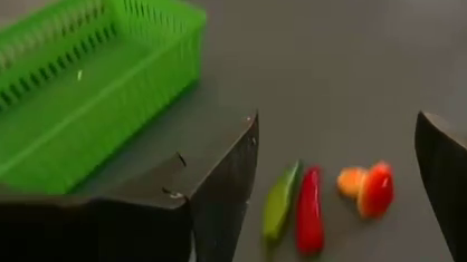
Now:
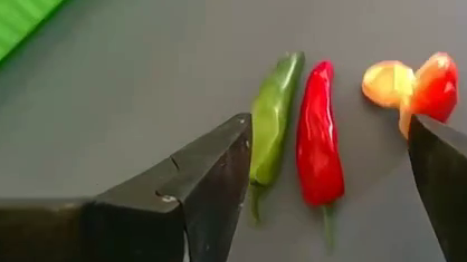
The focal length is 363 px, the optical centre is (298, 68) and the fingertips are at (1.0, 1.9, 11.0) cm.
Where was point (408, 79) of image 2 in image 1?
[363, 177]
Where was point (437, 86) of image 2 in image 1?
[378, 181]
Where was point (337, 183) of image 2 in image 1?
[320, 239]
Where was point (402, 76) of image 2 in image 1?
[360, 175]
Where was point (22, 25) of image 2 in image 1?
[119, 141]
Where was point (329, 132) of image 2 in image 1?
[316, 209]
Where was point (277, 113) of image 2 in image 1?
[285, 195]
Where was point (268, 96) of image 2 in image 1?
[281, 186]
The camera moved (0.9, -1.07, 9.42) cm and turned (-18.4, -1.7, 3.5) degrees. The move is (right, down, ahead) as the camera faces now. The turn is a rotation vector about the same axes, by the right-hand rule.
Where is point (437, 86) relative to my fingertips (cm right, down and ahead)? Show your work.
Same point in image 1: (378, 181)
Lens distortion: small
Without the rotation = (378, 181) rotated by (18.4, 1.7, -3.5) degrees = (389, 56)
Shift in x = 389 − 437 = -48 px
Pixels from centre = 389 − 298 = 91 px
Depth = (focal length × move right − pixels from centre × move ahead) ÷ shift = (363 × 0.9 − 91 × 9.42) ÷ (-48) = (326.7 − 857.22) ÷ (-48) = -530.52 ÷ (-48) = 11.1 cm
Right of the camera = (x − centre x) × depth ÷ focal length = (437 − 298) × 11.1 ÷ 363 = 4.3 cm
Down from the camera = (y − centre y) × depth ÷ focal length = (86 − 68) × 11.1 ÷ 363 = 0.6 cm
Offset = (right, down, depth) − fingertips = (4.3, 0.6, 11.1) − (1.0, 1.9, 11.0) = (3.3, -1.3, 0.1) cm
Would the fingertips close on that exact spot? maybe
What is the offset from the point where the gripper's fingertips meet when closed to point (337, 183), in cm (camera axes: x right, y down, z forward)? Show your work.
Same point in image 1: (320, 239)
Lens distortion: small
Without the rotation = (320, 239) rotated by (18.4, 1.7, -3.5) degrees = (335, 110)
Shift in y = 110 − 183 = -73 px
Pixels from centre = 110 − 68 = 42 px
Depth = (focal length × move down − pixels from centre × move ahead) ÷ shift = (363 × (-1.07) − 42 × 9.42) ÷ (-73) = (-388.41 − 395.64) ÷ (-73) = -784.05 ÷ (-73) = 10.7 cm
Right of the camera = (x − centre x) × depth ÷ focal length = (337 − 298) × 10.7 ÷ 363 = 1.1 cm
Down from the camera = (y − centre y) × depth ÷ focal length = (183 − 68) × 10.7 ÷ 363 = 3.4 cm
Offset = (right, down, depth) − fingertips = (1.1, 3.4, 10.7) − (1.0, 1.9, 11.0) = (0.1, 1.5, -0.3) cm
Would the fingertips close on that exact spot? maybe
